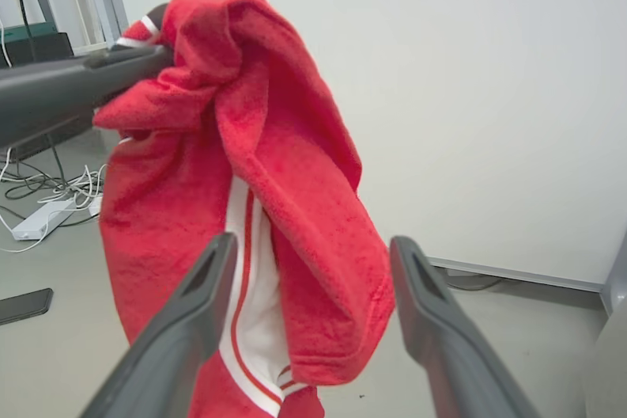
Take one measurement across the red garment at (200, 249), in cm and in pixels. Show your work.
Real size ≈ 10.2 cm
Edge pixels: (110, 277), (359, 201)
Size in the image = √((359 - 110)² + (277 - 201)²) = 260 px
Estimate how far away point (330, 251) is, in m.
0.143
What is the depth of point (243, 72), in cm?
12.8
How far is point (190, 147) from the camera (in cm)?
13.8
